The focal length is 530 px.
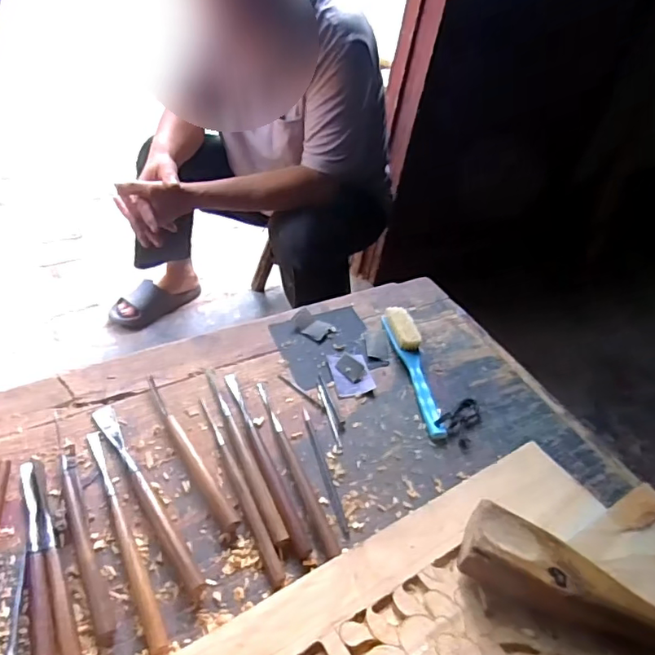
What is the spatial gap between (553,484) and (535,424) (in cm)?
12.4

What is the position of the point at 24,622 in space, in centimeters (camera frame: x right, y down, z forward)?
(-27.1, 26.4, 47.5)

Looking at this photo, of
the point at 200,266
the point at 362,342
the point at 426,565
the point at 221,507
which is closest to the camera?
the point at 426,565

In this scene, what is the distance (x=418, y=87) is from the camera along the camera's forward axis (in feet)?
4.350

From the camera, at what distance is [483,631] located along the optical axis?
46.9cm

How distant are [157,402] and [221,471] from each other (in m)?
0.125

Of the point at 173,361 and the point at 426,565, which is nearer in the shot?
the point at 426,565

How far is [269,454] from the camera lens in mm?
632

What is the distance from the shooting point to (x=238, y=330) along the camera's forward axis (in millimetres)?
768

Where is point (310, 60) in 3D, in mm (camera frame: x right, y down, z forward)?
(-31, -493, 980)

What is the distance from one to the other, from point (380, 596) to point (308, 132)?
2.728ft

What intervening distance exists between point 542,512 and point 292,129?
2.673ft

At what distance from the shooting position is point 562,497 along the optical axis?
596mm

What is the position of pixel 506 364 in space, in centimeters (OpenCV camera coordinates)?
(27.4, 5.7, 81.2)

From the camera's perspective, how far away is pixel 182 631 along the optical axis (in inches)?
19.29

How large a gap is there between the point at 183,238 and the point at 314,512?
3.516 ft

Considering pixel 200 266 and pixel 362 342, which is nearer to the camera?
pixel 362 342

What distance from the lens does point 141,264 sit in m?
1.429

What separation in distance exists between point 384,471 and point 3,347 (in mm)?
1150

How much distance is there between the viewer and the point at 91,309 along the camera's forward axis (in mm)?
1470

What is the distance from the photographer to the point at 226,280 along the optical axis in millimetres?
1650

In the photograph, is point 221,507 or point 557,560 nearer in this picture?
point 557,560

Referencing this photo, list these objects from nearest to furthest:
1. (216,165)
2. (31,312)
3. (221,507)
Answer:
(221,507) → (216,165) → (31,312)
